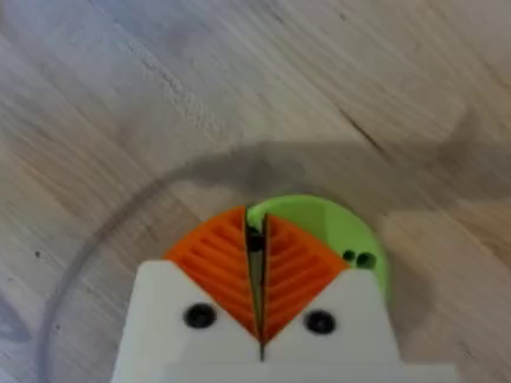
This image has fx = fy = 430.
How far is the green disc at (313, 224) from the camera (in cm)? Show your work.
Real size: about 6.5 cm
Endpoints: (267, 199), (386, 265)
Size in pixels = sqrt((386 - 267)^2 + (265 - 199)^2) = 136 px
Distance from the camera = focal length * real size / size in pixels = 430 * 6.5 / 136 = 20.6 cm
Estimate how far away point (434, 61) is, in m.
0.220
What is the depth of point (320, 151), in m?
0.225
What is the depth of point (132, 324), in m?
0.144
